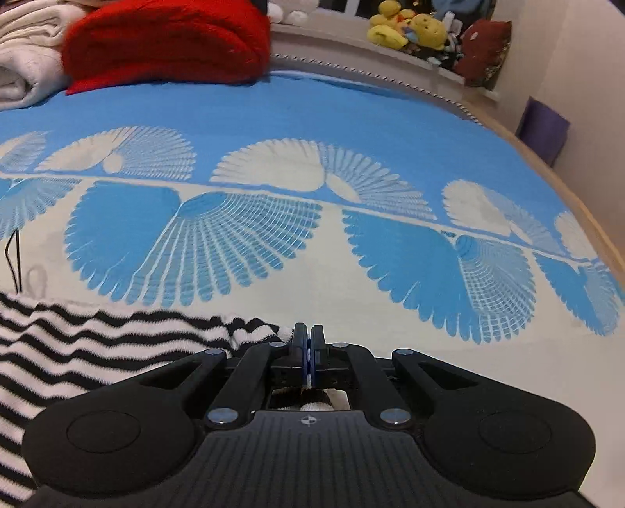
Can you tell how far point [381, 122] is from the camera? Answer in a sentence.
The distance between the lens and point [381, 122] is 21.7 inches.

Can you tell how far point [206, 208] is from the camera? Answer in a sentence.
The distance between the lens and point [206, 208] is 10.6 inches.

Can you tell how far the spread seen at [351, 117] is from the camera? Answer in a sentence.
The distance between the lens and the spread seen at [351, 117] is 21.0 inches.

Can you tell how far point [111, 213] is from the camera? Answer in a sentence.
The distance between the lens and point [111, 213] is 9.3 inches.

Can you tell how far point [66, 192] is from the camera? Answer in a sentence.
The distance between the lens and point [66, 192] is 9.6 inches.

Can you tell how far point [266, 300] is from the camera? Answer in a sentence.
The distance between the lens and point [266, 300] is 8.3 inches.

